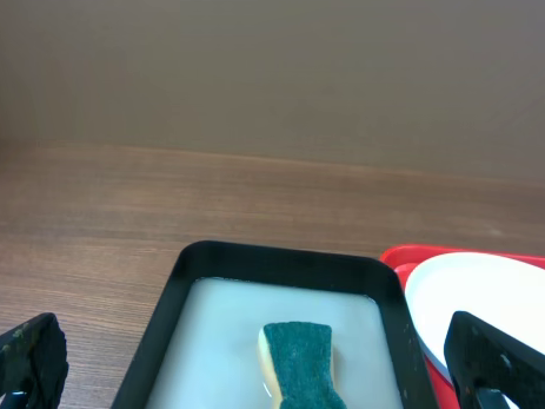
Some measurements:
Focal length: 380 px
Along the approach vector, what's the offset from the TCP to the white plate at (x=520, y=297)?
8.0in
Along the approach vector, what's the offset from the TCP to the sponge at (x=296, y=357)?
4.4in
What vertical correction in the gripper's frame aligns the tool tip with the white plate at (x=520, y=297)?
6.4in down
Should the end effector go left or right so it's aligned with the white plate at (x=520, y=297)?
Right
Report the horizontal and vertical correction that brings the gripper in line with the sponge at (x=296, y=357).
1.1in right / 5.3in down
